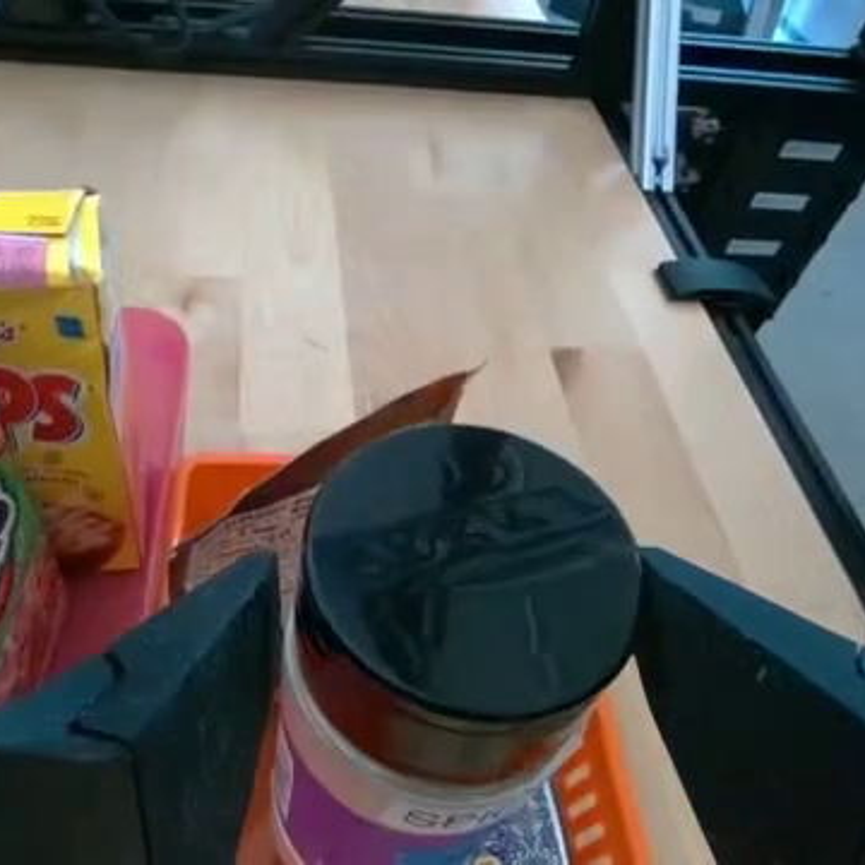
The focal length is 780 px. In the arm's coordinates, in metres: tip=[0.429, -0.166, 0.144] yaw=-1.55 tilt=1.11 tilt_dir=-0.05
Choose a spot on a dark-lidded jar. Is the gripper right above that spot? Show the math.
Dark-lidded jar: pixel (462, 623)
Where the gripper would land: (448, 575)
Gap right in the picture ≈ -0.002 m
Gap up in the picture ≈ -0.015 m
Picture right, in the arm's axes = (cos(yaw), sin(yaw)) = (cos(-1.55), sin(-1.55)) = (0.021, -1.000)
Picture up, in the arm's axes = (-sin(yaw), cos(yaw)) = (1.000, 0.021)
Move = gap right × picture right + gap up × picture up = -0.002 × (0.021, -1.000) + (-0.015) × (1.000, 0.021) = (-0.015, 0.002) m
Target = tip + move = (0.429, -0.166) + (-0.015, 0.002) = (0.414, -0.164) m
Length of the move = √((-0.015)² + 0.002²) = 0.015 m
Lined up (within 0.02 m)? 0.015 < 0.02, so yes
